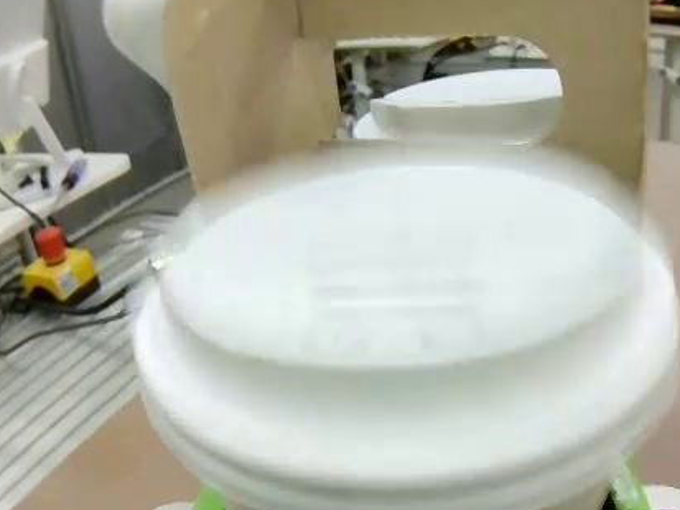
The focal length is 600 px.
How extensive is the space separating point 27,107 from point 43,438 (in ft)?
1.92

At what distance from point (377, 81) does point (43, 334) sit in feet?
5.91

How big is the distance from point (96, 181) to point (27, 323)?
25.7 centimetres

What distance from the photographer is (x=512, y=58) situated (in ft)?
6.11

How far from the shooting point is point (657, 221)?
459 millimetres

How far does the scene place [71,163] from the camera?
915mm

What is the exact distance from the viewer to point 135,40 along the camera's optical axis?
53.4 centimetres

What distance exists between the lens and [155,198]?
3.38 meters

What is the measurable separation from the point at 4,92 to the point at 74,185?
183 millimetres

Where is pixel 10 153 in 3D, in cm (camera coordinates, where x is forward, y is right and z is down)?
(101.3, -62.9, -19.7)

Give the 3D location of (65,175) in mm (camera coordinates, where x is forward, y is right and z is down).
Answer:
(883, -439, -130)

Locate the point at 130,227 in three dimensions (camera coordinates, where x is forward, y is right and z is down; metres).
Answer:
(0.984, -0.358, -0.048)

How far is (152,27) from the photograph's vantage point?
52.4 cm

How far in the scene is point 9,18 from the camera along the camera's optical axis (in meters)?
0.82

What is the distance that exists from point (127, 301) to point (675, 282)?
63.2cm

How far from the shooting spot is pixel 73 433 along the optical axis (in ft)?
1.74

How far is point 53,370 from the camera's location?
63.1 cm
